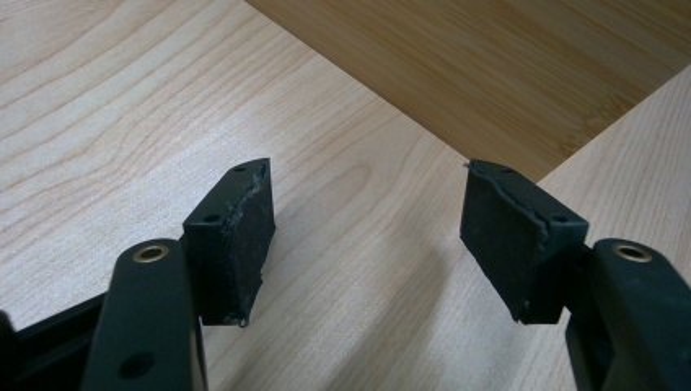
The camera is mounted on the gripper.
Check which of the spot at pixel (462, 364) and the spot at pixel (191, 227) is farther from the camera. spot at pixel (462, 364)
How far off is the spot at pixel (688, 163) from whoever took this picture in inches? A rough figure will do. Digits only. 6
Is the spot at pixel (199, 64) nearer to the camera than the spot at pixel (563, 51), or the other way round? spot at pixel (563, 51)
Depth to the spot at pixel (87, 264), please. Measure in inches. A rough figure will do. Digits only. 4
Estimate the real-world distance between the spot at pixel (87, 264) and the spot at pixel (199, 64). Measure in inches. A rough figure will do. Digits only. 3
